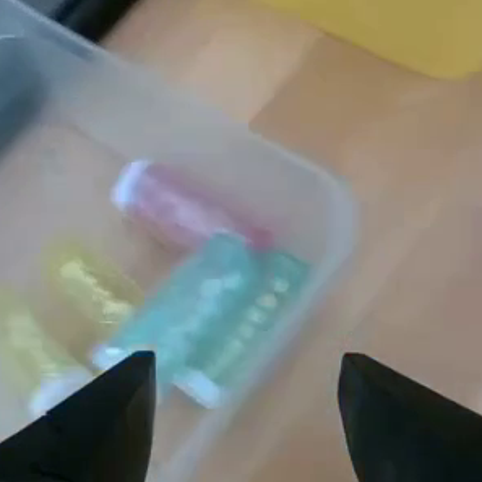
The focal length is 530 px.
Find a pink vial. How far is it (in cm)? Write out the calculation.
Position in the image: (158, 195)
Edge pixels: (172, 243), (205, 194)
Size in the image = sqrt((205 - 172)^2 + (243 - 194)^2) = 59 px
Real size ≈ 2.4 cm
Distance from the camera = focal length * real size / size in the image = 530 * 2.4 / 59 = 21.6 cm
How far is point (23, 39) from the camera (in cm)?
22.5
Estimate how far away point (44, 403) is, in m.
0.194
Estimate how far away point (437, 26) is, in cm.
21.6
